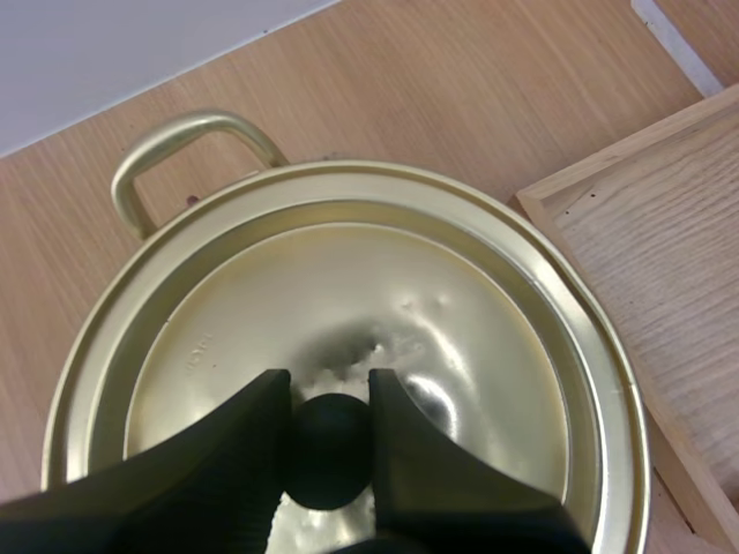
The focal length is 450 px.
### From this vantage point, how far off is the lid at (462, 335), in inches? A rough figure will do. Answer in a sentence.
The z-distance from the camera to the lid at (462, 335) is 5 inches.

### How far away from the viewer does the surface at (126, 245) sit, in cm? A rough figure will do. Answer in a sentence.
The surface at (126, 245) sits 22 centimeters from the camera.

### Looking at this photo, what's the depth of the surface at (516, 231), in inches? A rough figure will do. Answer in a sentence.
The surface at (516, 231) sits 5 inches from the camera.

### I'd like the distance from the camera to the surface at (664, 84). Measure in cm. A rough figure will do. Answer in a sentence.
The surface at (664, 84) sits 23 centimeters from the camera.

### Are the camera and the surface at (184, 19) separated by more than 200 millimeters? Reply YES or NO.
YES

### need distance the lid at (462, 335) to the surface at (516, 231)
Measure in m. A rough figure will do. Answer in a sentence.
Measured in 3D, the distance from the lid at (462, 335) to the surface at (516, 231) is 0.04 meters.

